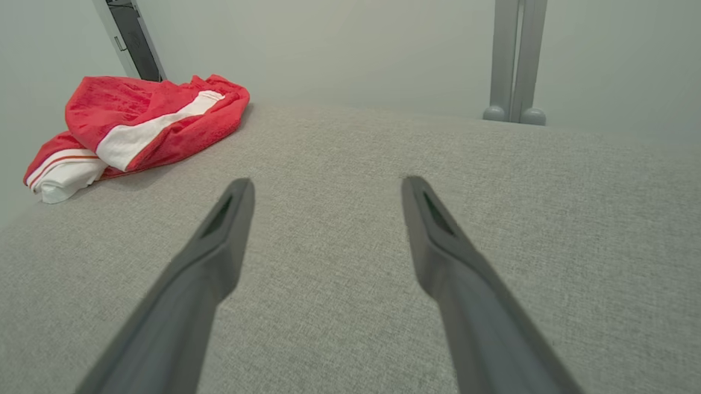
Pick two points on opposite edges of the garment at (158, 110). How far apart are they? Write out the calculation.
Actual size ≈ 27.9 cm
Edges: (38, 151), (235, 84)
Size in pixels = √((235 − 38)² + (151 − 84)²) = 208 px
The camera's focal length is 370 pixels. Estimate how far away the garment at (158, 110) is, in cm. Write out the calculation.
Depth = focal length × actual size / size in pixels = 370 × 27.9 / 208 = 49.6 cm
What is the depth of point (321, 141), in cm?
42.3
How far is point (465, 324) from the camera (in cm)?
6.8
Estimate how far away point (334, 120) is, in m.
0.474
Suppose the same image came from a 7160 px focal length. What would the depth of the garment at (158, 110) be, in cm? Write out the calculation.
Depth = focal length × actual size / size in pixels = 7160 × 27.9 / 208 = 960.4 cm
